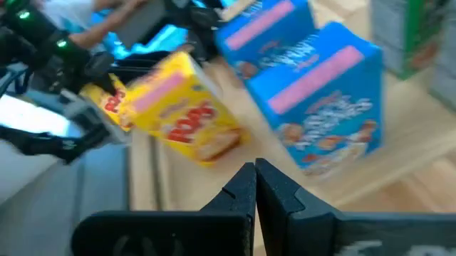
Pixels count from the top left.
From the camera's view, relative to the blue cereal box @ column 315, row 92, the green cereal box @ column 407, row 20 is on the right.
The green cereal box @ column 407, row 20, as compared with the yellow cereal box @ column 176, row 110, is found further to the right in the image.
toward the yellow cereal box @ column 176, row 110, the camera-relative depth direction for the blue cereal box @ column 315, row 92: farther
For the green cereal box @ column 407, row 20 versus the blue cereal box @ column 315, row 92 in the camera frame, the vertical direction is up.
Along the image's vertical axis, the green cereal box @ column 407, row 20 is displaced from the yellow cereal box @ column 176, row 110 in this direction: up.
